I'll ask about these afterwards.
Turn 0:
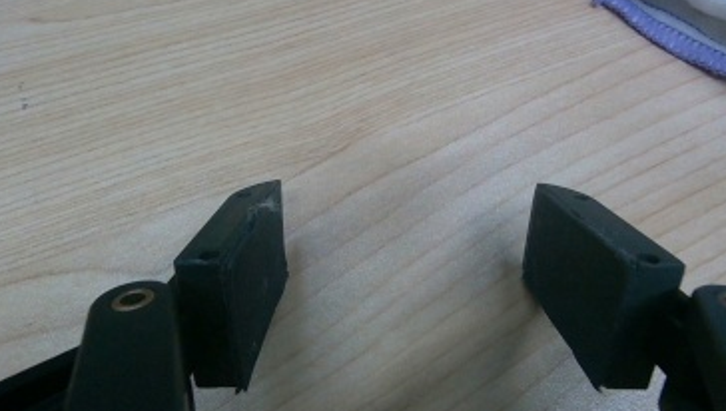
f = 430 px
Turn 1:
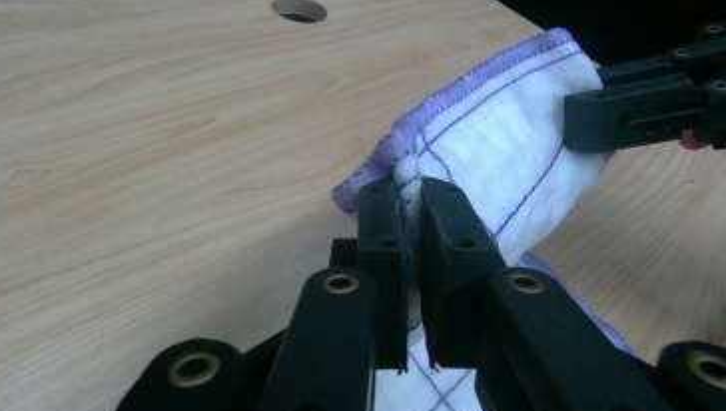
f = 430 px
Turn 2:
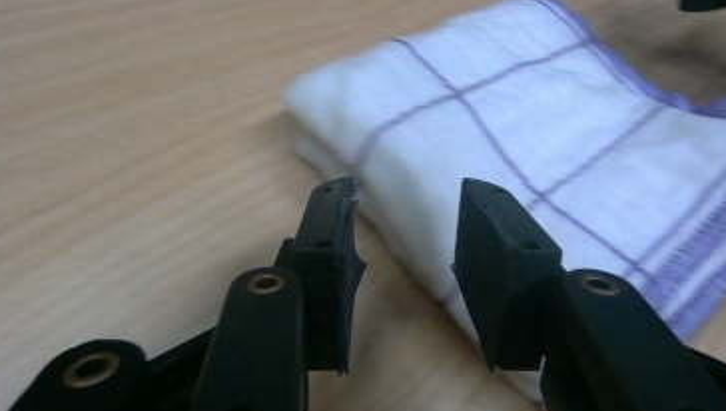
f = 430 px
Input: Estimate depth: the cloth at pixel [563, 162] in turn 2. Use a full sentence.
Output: The depth of the cloth at pixel [563, 162] in turn 2 is 0.143 metres.
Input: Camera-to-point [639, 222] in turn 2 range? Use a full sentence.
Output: Point [639, 222] in turn 2 is at a depth of 0.129 metres.
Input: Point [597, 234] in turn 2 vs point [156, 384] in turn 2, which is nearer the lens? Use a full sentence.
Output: Comparing point [597, 234] in turn 2 with point [156, 384] in turn 2, the nearer to the camera is point [156, 384] in turn 2.
